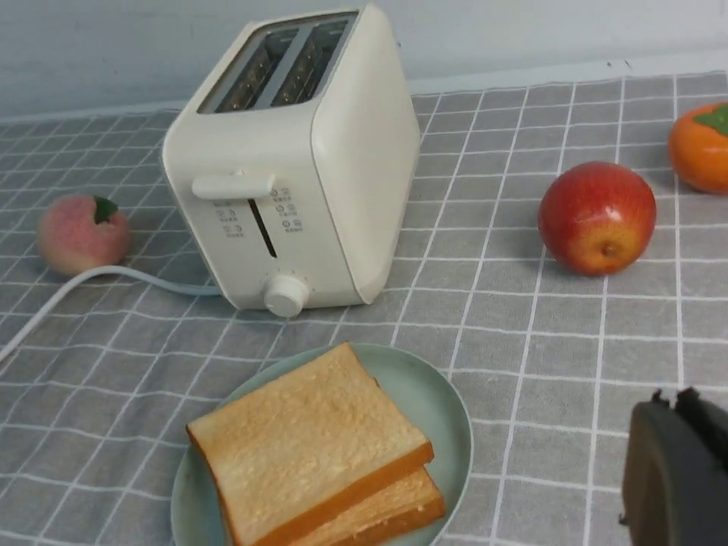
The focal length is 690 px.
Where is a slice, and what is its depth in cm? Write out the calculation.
Pixel: (309, 444)
Edges: (218, 494), (393, 404)
Apparent size = sqrt((393 - 218)**2 + (494 - 404)**2) = 197 px
Actual size ~ 11.1 cm
Distance from the camera = focal length * actual size / apparent size = 690 * 11.1 / 197 = 38.9 cm
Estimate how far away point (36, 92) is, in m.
1.001
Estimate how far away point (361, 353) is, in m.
0.479
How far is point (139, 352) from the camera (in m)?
0.560
